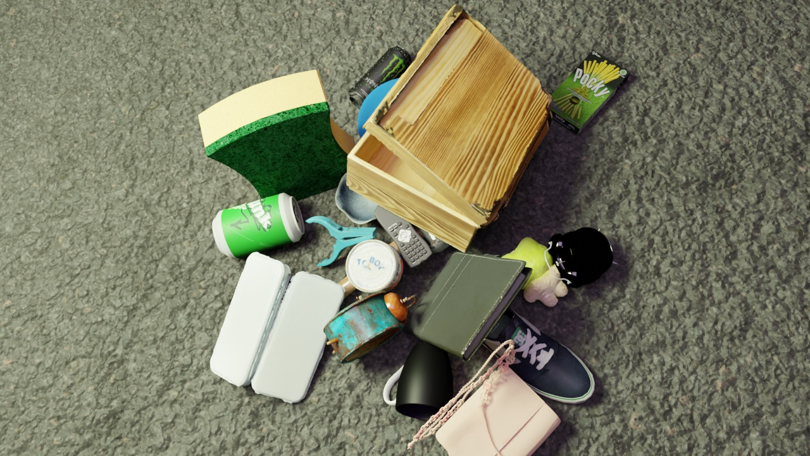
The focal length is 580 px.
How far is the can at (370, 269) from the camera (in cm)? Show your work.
Edge pixels: (345, 266), (403, 266)
Real size parallel to the image plane ≈ 9.2 cm
Size in pixels = 403 - 345 = 58 px
Depth = focal length × real size / size in pixels = 580 × 9.2 / 58 = 92.0 cm
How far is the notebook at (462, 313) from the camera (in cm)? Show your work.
Edge pixels: (498, 257), (434, 345)
Real size parallel to the image plane ≈ 16.5 cm
Size in pixels = √((498 - 434)² + (345 - 257)²) = 109 px
Depth = focal length × real size / size in pixels = 580 × 16.5 / 109 = 87.8 cm
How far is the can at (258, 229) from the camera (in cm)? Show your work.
Edge pixels: (214, 239), (302, 215)
Real size parallel to the image plane ≈ 15.8 cm
Size in pixels = √((302 - 214)² + (239 - 215)²) = 91 px
Depth = focal length × real size / size in pixels = 580 × 15.8 / 91 = 100.7 cm
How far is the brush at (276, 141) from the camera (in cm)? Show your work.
Edge pixels: (205, 153), (329, 112)
Real size parallel to the image plane ≈ 21.6 cm
Size in pixels = √((329 - 205)² + (153 - 112)²) = 131 px
Depth = focal length × real size / size in pixels = 580 × 21.6 / 131 = 95.6 cm
